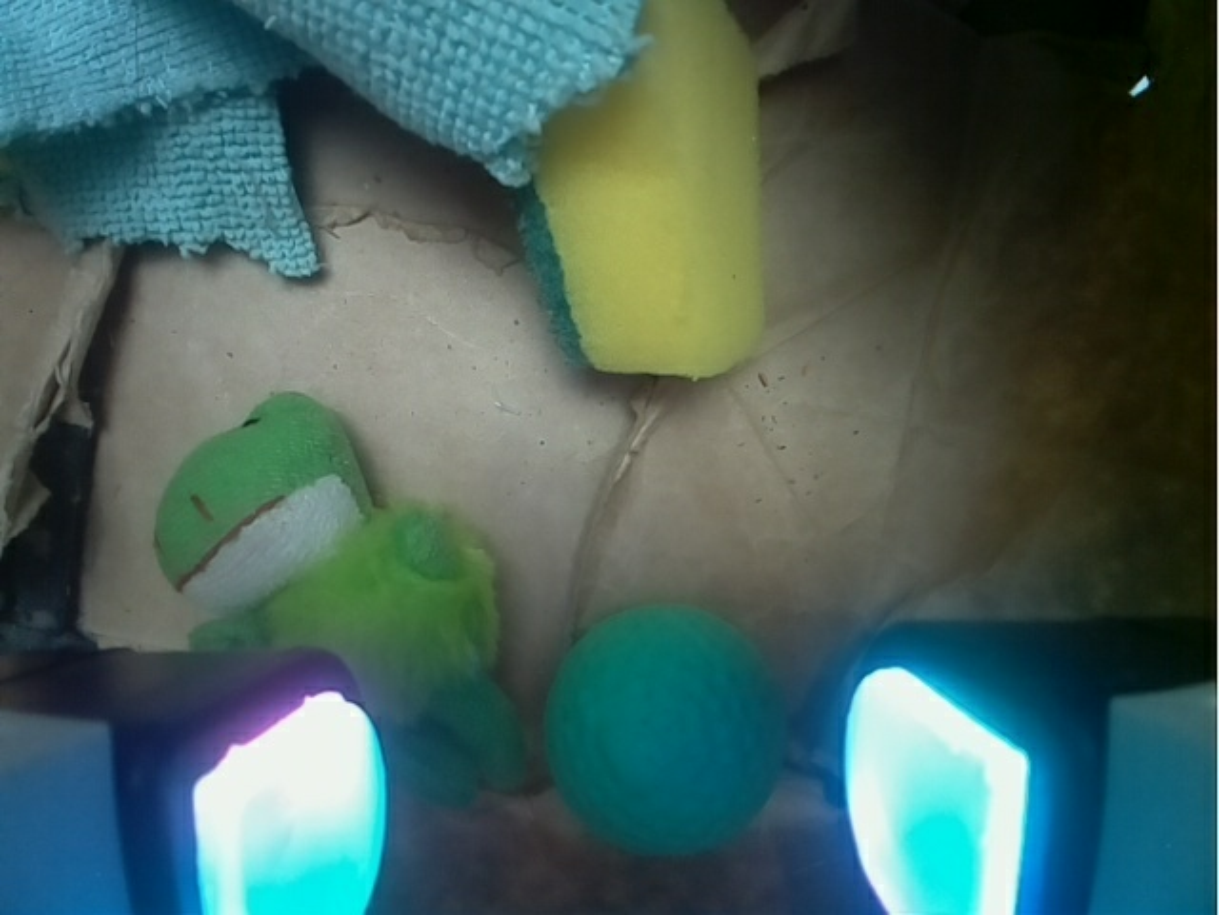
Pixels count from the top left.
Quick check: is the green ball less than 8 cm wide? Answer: Yes.
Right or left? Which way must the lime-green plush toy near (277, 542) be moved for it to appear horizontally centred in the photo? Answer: Right.
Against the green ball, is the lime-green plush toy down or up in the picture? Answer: Up.
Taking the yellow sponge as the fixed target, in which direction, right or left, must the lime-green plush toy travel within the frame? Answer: Right.
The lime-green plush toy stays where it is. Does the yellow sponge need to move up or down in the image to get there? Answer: Down.
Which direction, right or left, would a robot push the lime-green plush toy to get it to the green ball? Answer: Right.
